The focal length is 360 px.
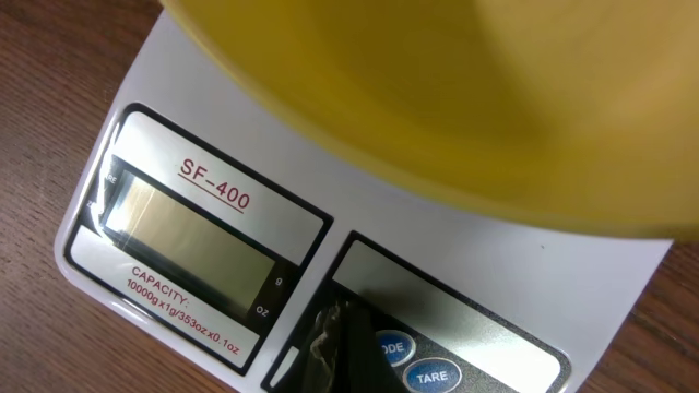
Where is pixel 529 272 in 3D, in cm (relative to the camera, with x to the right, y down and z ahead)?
(4.7, 2.0, 9.3)

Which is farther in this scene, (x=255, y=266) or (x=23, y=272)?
(x=23, y=272)

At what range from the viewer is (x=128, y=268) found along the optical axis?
10.7 cm

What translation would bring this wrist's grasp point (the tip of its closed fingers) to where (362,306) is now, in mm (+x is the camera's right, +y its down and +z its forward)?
(4, -4, 3)

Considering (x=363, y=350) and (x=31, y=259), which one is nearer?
(x=363, y=350)

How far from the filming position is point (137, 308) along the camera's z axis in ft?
0.35

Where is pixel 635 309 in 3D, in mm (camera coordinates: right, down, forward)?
(92, 36, 112)

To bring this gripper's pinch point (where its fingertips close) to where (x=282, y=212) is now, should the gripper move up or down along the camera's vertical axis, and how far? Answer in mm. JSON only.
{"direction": "up", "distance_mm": 29}

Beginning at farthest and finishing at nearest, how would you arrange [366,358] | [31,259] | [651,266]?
[31,259]
[651,266]
[366,358]

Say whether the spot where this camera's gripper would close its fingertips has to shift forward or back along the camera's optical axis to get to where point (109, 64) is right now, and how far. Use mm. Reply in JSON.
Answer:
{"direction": "forward", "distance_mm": 31}

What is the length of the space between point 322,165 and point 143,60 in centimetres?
6.1

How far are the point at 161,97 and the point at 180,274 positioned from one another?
52 millimetres

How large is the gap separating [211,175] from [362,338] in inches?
2.44

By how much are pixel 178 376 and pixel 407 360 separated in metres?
0.08

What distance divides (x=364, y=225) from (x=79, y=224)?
3.46 inches

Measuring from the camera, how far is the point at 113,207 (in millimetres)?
106

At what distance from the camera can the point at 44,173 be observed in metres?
0.13

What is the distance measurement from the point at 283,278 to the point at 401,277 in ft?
0.11

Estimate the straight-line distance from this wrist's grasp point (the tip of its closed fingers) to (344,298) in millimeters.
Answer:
7

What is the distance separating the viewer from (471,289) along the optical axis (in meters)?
0.10

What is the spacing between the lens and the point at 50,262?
12.6cm

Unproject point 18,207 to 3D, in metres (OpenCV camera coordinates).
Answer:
(-0.120, 0.004, 0.127)

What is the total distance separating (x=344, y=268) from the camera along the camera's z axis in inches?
3.87

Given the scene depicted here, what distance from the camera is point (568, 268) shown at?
0.09m

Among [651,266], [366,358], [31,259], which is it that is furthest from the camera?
[31,259]

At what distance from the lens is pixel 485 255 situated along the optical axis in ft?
0.31

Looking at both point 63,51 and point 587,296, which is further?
point 63,51
